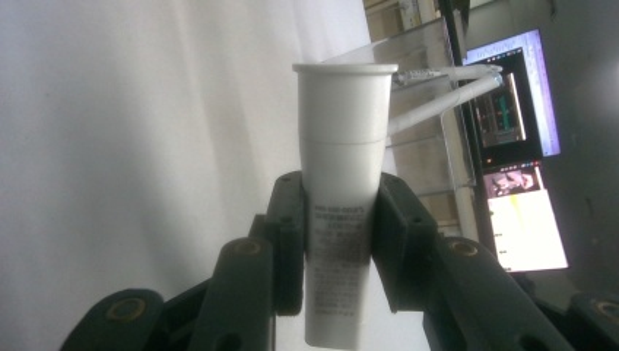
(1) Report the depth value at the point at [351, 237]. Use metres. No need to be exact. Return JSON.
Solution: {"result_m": 0.08}
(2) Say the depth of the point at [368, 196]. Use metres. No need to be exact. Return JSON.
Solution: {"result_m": 0.08}
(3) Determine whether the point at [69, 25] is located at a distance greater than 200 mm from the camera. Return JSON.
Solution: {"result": false}
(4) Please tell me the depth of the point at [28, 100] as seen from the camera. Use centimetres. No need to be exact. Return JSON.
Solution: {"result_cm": 8}
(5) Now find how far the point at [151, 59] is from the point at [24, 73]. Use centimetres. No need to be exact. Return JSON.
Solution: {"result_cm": 4}
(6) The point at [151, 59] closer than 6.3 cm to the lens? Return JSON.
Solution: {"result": false}
